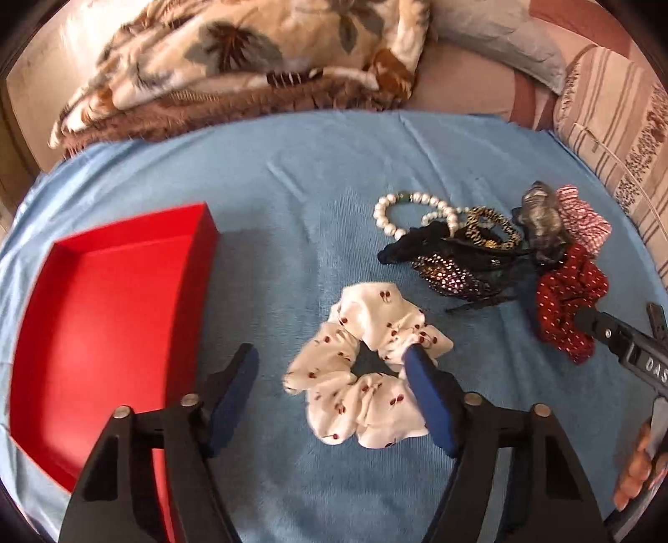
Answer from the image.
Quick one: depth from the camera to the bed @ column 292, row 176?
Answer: 9.7 inches
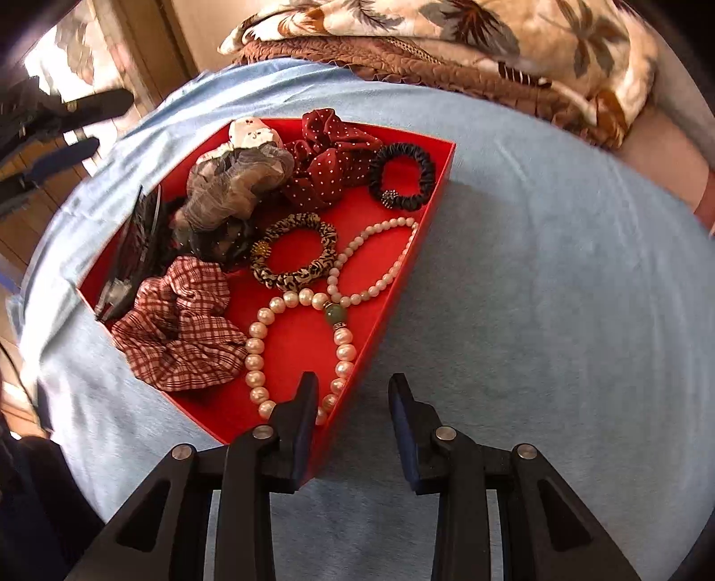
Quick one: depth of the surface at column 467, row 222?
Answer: 7.1 inches
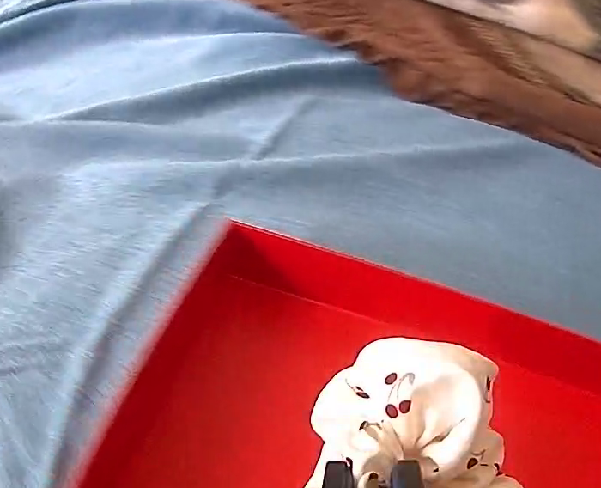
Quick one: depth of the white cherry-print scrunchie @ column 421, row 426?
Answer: 4.8 inches
